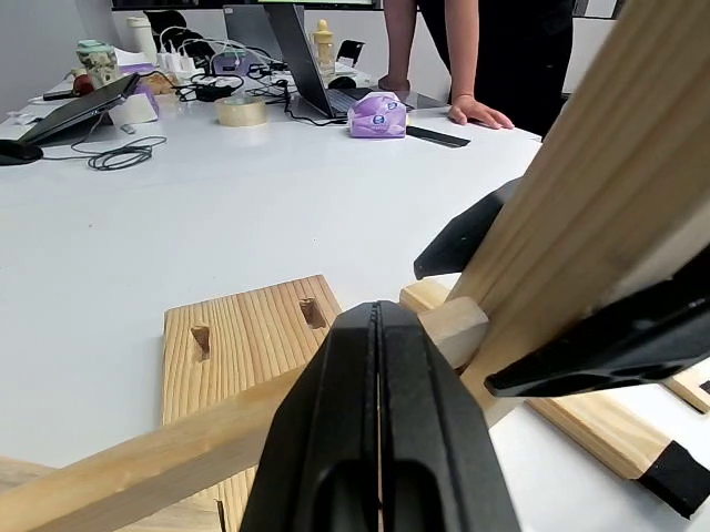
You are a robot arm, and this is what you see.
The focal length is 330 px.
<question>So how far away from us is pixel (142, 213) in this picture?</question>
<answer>Approximately 45.1 cm.</answer>
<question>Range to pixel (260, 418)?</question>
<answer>Around 9.4 cm.</answer>
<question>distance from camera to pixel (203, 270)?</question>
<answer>35.5 cm or so.</answer>
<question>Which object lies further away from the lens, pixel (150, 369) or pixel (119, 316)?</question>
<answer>Pixel (119, 316) is deeper.</answer>
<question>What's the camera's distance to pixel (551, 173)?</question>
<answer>I'd say 9.6 cm.</answer>
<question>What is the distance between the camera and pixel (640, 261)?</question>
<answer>Looks like 7.8 cm.</answer>
